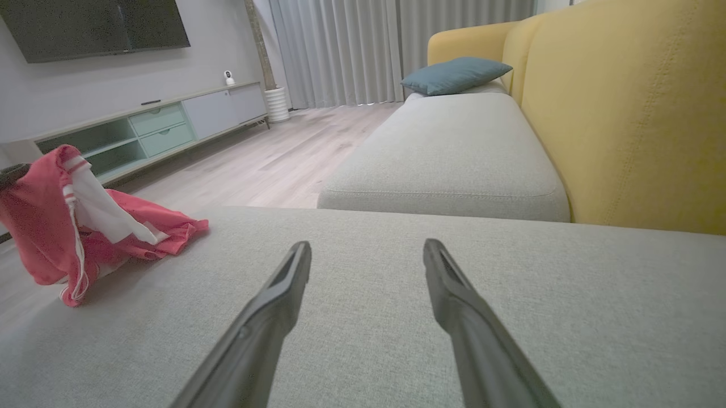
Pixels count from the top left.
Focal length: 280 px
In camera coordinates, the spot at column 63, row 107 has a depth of 1.76 meters.
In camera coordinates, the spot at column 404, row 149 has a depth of 0.75 meters.
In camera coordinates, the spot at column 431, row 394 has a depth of 0.21 meters.
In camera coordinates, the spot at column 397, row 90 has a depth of 3.55 meters.
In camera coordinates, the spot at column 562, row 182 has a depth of 0.62 meters.
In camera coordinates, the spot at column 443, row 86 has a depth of 1.46 meters.
